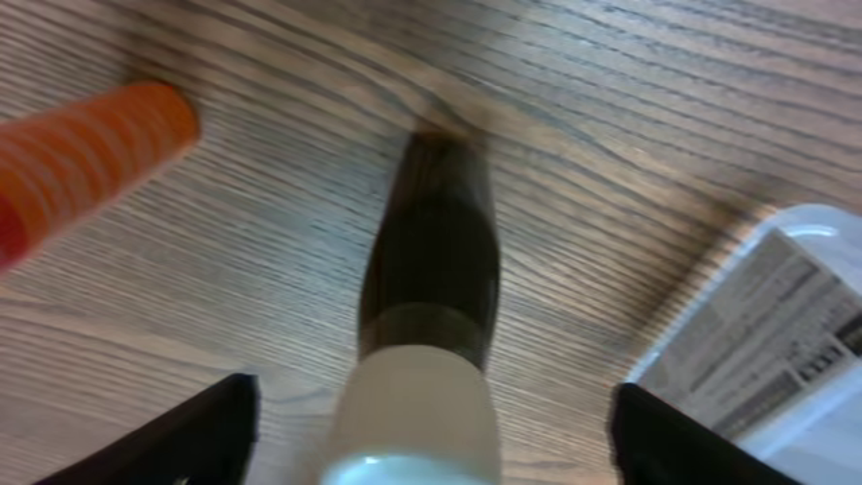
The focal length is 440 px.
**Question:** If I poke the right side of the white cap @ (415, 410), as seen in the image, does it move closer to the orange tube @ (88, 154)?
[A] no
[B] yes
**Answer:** [B]

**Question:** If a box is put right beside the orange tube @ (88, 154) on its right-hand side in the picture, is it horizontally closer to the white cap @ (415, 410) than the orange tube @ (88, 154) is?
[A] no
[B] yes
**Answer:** [B]

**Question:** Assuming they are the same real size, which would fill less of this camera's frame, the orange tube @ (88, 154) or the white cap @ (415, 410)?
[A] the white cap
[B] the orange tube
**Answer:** [B]

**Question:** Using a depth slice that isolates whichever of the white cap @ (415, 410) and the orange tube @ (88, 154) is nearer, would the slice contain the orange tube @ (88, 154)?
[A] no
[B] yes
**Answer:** [A]

